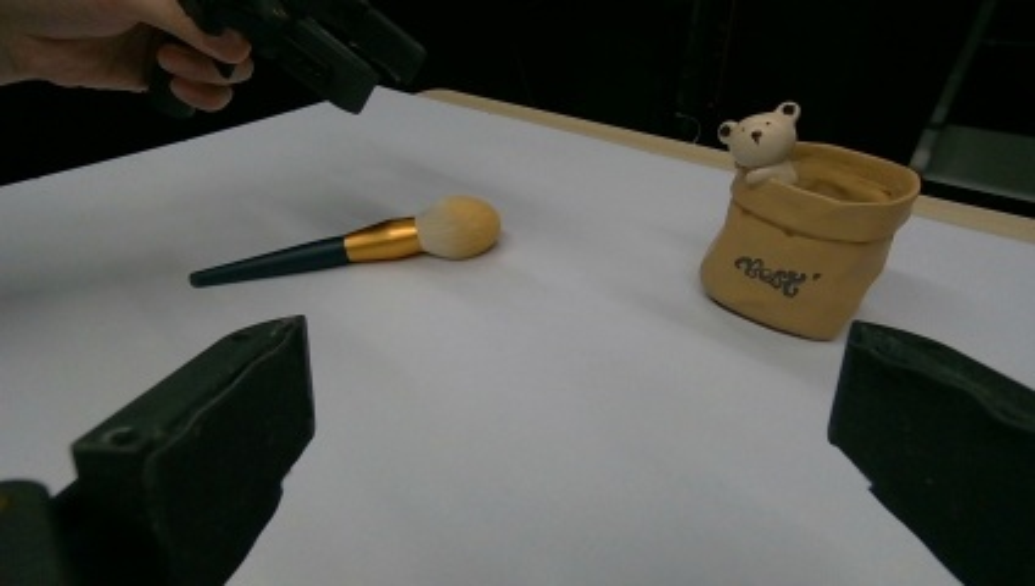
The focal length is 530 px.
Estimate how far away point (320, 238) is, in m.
0.369
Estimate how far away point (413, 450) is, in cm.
21.8
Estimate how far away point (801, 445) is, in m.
0.212
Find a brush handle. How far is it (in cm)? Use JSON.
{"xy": [318, 255], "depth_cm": 32.7}
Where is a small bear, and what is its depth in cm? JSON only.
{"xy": [760, 140], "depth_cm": 23.3}
